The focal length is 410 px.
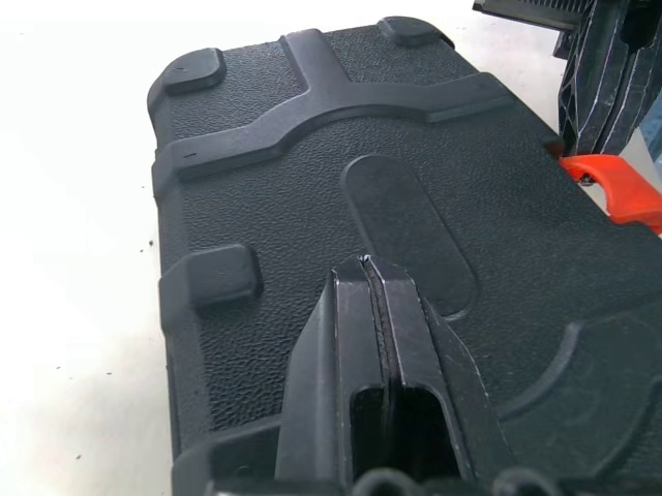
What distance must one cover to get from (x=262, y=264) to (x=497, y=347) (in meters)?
0.063

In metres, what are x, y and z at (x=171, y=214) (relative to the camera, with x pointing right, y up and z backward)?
(-0.048, 0.010, -0.122)

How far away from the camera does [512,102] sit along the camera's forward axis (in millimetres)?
143

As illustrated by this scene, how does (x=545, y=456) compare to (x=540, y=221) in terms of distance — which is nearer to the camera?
(x=545, y=456)

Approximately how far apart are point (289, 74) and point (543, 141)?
0.095m

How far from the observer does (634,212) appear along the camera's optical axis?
4.61 inches

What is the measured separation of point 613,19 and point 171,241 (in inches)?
6.61

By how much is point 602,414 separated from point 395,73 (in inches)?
5.01

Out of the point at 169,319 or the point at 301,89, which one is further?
the point at 301,89

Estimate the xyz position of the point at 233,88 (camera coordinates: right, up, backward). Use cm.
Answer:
(-3.7, 6.1, -15.3)

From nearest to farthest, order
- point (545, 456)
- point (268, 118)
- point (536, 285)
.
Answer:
1. point (545, 456)
2. point (536, 285)
3. point (268, 118)

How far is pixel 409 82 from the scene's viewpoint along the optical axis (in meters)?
0.151

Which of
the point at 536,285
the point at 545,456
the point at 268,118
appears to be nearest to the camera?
the point at 545,456

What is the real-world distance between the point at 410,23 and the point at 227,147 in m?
0.099

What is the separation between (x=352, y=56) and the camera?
0.528 ft

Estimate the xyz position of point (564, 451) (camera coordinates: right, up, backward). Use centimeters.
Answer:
(5.0, -4.3, -8.6)

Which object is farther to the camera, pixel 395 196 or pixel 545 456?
pixel 395 196

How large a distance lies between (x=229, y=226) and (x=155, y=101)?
0.240 feet

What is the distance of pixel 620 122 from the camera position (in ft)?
0.476

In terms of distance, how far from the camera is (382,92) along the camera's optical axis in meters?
0.146

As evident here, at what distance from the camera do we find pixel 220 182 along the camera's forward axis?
0.408 ft

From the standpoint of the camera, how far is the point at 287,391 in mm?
62

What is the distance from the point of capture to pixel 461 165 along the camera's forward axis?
12.9cm
